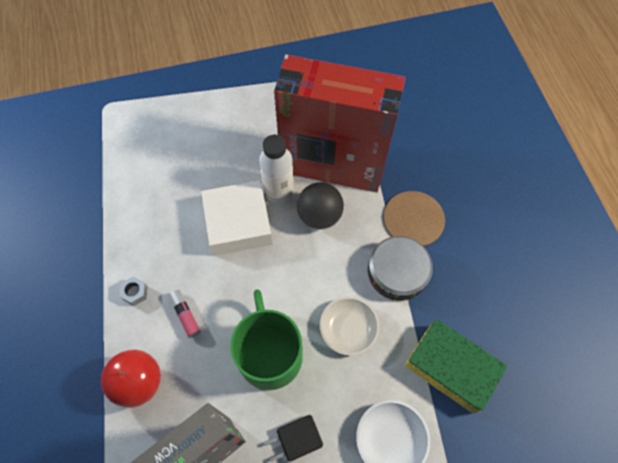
Operator: What's the camera's distance to the spot at pixel [315, 260]? A rough figure will do. Reply in plain English.
Robot: Close to 77 cm.
Operator: What's the depth to the ball at [320, 205]? A rough figure will do. Reply in plain English.
Robot: It's about 73 cm away.
Operator: What's the spatial distance between the can at [400, 268] and the ball at [320, 205]? A rough figure will do. Reply in plain English.
Robot: 14 cm or so.
Operator: Now find how far the spot at pixel [307, 175] is from the box at [236, 218]. A rough figure will do. Reply in plain English.
Robot: ~13 cm
Operator: Estimate the distance between the camera and the can at [400, 268]. A rough figure will do. Reply in plain English.
Robot: Roughly 72 cm from the viewpoint.
